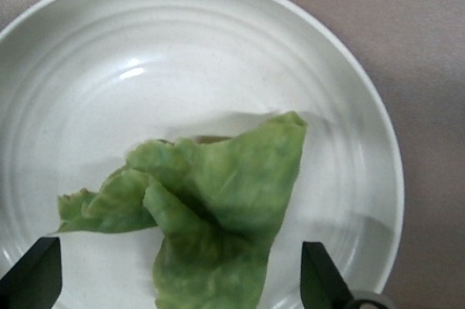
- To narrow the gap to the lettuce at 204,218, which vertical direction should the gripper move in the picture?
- Up
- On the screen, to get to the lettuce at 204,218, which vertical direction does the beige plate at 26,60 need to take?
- Down
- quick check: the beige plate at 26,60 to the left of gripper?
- Yes
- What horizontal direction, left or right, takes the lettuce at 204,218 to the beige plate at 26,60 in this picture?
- Left
